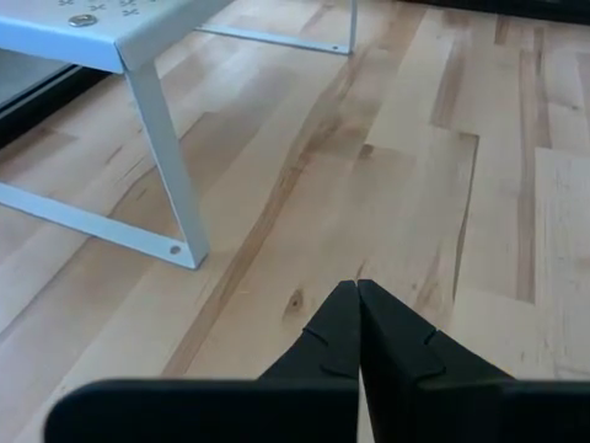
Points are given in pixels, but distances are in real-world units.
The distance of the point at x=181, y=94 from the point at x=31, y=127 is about 12.8 cm.
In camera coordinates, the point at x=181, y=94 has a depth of 38.4 cm.
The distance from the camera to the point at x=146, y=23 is 15.2 cm.
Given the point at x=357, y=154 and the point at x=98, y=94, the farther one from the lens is the point at x=98, y=94.
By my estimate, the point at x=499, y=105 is 35.0 cm from the camera.
